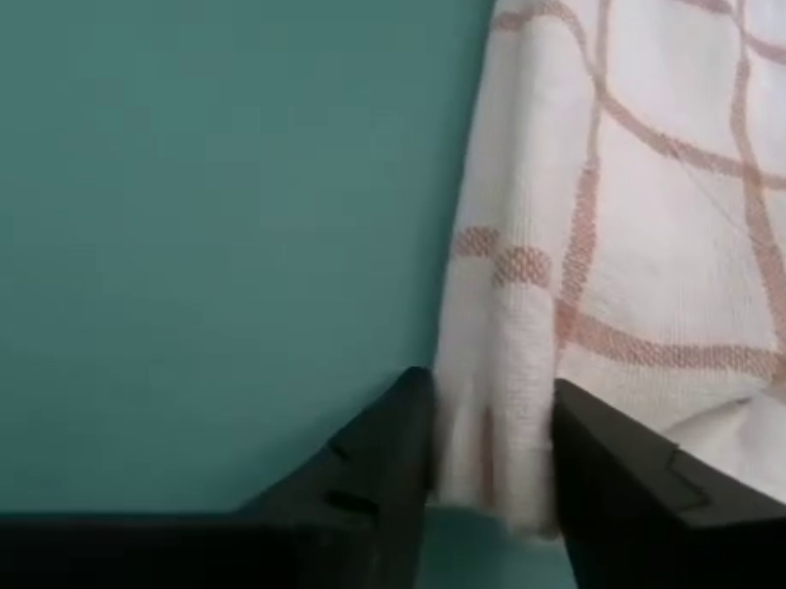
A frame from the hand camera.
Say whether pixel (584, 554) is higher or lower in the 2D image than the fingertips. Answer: Lower
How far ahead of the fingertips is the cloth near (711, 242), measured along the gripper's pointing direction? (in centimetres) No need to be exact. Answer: ~4 centimetres
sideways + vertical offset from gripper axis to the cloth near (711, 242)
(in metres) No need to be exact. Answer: Right by 0.06 metres and up by 0.02 metres
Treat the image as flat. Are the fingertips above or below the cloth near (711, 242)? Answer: Below
